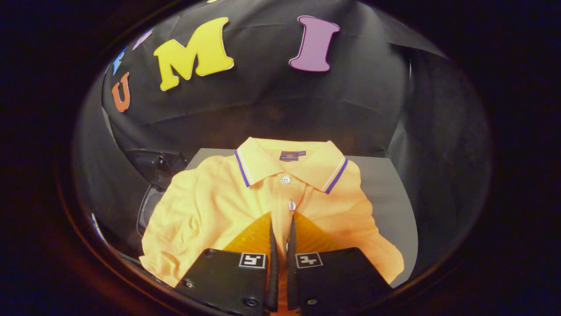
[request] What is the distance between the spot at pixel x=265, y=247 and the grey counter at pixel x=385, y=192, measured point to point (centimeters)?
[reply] Approximately 17.5 cm.
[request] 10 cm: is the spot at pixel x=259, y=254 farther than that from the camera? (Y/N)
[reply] N
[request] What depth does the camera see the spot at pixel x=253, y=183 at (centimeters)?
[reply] Looks like 15.2 cm.
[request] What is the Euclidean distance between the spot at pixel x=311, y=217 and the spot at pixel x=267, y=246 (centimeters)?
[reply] 6.0 cm
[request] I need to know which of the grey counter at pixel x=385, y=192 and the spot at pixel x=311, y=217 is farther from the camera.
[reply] the grey counter at pixel x=385, y=192
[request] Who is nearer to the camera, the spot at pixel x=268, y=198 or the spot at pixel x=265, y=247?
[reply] The spot at pixel x=265, y=247 is in front.
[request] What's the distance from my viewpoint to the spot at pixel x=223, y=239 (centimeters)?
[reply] Somewhere near 10.4 cm.
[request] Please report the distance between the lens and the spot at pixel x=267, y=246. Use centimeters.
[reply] Approximately 7.8 cm.
